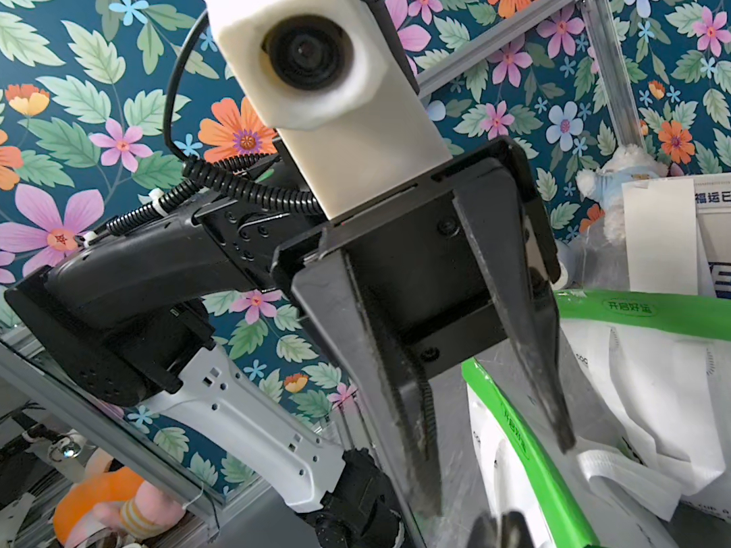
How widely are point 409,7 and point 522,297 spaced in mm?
719

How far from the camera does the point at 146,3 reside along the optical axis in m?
0.676

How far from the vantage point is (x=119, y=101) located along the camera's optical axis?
71.2 centimetres

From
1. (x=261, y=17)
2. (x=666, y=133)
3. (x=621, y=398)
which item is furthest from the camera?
(x=666, y=133)

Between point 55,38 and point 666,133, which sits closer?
point 55,38

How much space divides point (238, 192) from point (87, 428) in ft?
2.199

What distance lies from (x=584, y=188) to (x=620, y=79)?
0.729 feet

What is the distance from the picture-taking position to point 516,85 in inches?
31.17

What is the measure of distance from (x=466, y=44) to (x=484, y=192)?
70.0cm

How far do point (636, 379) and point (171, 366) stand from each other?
39.6cm

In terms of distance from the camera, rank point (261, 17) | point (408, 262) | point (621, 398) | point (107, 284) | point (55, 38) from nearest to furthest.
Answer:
point (261, 17) → point (408, 262) → point (621, 398) → point (107, 284) → point (55, 38)

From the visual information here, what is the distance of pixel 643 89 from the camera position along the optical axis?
74.9 centimetres

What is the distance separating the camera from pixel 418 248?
0.531ft

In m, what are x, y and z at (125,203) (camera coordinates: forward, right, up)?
(0.753, -0.319, 0.092)

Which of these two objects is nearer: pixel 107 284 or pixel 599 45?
pixel 107 284

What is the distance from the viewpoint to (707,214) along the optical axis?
34.5cm

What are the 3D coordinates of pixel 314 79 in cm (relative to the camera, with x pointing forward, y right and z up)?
(12.9, -1.2, 4.8)

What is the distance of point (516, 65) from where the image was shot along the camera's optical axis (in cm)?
78.0

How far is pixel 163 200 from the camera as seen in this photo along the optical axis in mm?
336

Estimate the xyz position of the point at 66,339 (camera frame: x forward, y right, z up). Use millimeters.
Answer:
(410, -211, -46)

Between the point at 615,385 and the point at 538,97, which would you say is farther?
the point at 538,97

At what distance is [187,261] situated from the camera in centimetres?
32.0

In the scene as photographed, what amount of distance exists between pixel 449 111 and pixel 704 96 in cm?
42.7
